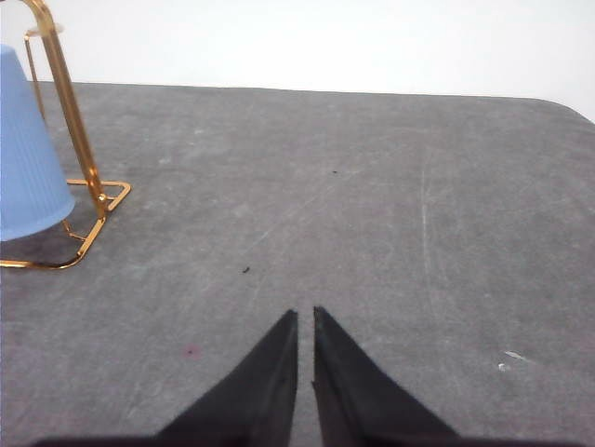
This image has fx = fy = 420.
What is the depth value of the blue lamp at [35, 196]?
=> Around 0.273 metres.
